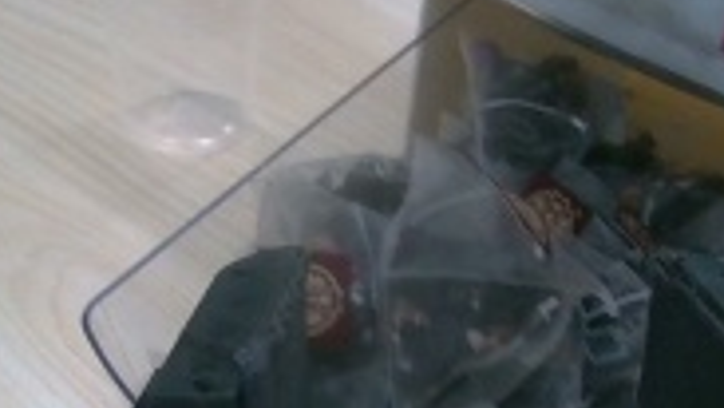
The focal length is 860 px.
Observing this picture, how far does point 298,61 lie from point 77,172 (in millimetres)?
120

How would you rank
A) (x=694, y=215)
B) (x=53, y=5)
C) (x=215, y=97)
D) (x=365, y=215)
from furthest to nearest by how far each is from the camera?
1. (x=53, y=5)
2. (x=215, y=97)
3. (x=694, y=215)
4. (x=365, y=215)

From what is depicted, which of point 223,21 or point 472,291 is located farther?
point 223,21

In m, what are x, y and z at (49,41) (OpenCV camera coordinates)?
(-0.138, -0.071, 0.390)

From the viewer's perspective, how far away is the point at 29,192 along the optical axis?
0.309 metres

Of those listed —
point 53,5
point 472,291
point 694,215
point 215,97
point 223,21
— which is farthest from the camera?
point 53,5

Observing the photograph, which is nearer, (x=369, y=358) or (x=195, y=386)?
(x=195, y=386)

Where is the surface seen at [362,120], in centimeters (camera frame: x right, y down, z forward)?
(0.0, -2.2, 23.3)

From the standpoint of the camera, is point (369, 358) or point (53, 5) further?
point (53, 5)

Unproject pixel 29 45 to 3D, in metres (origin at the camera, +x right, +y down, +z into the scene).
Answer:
(-0.145, -0.068, 0.384)

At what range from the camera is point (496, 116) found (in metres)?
0.232

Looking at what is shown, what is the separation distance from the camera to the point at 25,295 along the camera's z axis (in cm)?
27.0

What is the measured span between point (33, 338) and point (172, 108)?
0.102 m

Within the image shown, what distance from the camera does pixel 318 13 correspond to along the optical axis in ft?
1.428

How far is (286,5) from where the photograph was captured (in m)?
0.436

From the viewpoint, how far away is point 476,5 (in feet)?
0.810

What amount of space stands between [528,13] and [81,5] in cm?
27.4

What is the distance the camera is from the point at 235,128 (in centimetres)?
33.4

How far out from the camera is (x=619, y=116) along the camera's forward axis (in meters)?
0.245

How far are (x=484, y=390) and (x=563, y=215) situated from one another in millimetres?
71

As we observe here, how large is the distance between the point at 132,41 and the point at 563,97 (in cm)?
15.0

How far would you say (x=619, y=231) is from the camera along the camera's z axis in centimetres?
22.2

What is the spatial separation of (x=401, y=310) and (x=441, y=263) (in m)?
0.013
